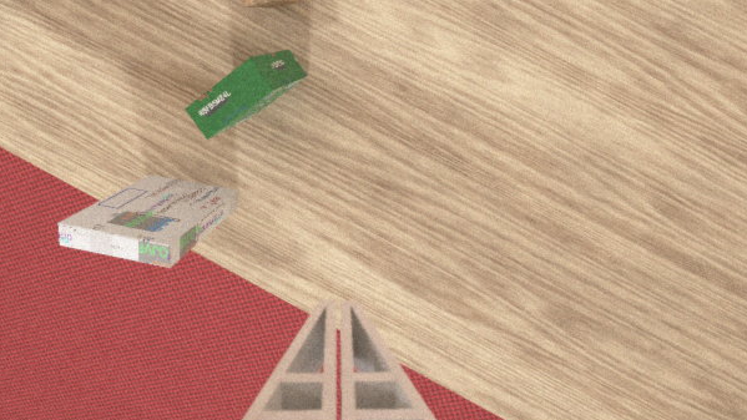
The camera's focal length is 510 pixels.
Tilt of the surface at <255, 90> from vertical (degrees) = 90°
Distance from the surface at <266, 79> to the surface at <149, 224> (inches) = 5 inches
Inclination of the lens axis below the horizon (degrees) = 67°
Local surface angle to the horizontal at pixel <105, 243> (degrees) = 0°
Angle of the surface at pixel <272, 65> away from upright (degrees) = 0°
